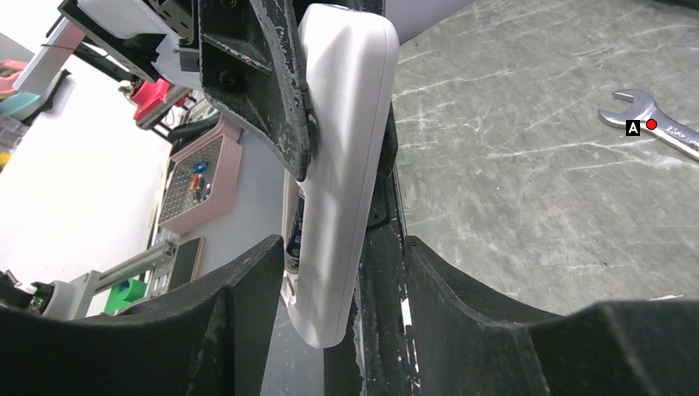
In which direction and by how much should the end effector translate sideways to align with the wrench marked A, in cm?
Right by 28.8 centimetres.

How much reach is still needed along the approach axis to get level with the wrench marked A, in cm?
19.0 centimetres.

